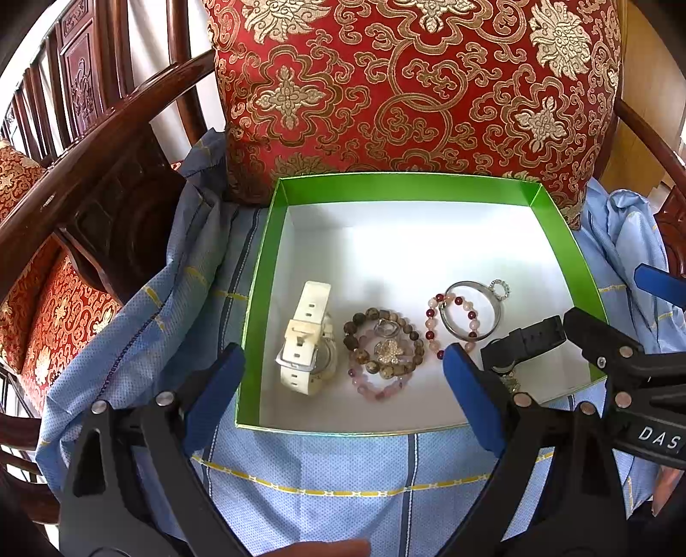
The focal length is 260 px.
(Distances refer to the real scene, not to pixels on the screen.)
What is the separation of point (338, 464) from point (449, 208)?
0.234 meters

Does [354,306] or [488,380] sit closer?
[488,380]

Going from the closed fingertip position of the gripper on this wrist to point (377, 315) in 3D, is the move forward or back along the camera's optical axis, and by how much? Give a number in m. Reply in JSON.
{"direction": "forward", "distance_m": 0.061}

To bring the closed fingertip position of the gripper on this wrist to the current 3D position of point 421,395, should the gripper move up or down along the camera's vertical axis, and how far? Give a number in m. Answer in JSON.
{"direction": "down", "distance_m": 0.049}

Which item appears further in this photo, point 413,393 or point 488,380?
point 413,393

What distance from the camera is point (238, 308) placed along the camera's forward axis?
20.6 centimetres

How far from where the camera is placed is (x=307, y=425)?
16.0 centimetres

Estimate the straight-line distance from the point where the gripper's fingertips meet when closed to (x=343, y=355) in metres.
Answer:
0.056

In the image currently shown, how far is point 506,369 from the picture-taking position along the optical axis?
15.0 cm

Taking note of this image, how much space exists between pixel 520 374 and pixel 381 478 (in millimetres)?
132

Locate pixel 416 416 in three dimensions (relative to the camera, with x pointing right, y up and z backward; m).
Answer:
(0.050, -0.097, -0.158)

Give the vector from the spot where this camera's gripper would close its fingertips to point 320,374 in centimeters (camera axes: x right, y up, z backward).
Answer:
(-1.4, -2.9, -3.0)

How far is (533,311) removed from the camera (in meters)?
0.184

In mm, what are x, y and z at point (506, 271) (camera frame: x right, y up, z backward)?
(148, 3, -205)

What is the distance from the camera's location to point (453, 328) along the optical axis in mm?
186

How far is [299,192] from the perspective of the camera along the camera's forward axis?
226mm

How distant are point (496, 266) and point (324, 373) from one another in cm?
17.3

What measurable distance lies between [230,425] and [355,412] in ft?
0.317

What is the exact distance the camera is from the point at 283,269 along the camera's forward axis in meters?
0.214

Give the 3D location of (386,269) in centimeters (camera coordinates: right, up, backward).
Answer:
(3.6, 0.4, -21.4)

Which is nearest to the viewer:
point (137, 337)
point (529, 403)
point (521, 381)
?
point (529, 403)

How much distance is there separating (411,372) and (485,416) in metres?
0.108

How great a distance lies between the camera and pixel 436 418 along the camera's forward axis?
0.509ft

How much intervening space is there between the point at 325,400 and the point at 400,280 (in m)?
0.109

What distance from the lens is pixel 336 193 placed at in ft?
0.747

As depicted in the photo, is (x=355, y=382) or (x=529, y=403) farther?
(x=355, y=382)

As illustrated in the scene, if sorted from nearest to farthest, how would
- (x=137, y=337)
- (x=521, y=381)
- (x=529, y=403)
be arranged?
(x=529, y=403)
(x=137, y=337)
(x=521, y=381)
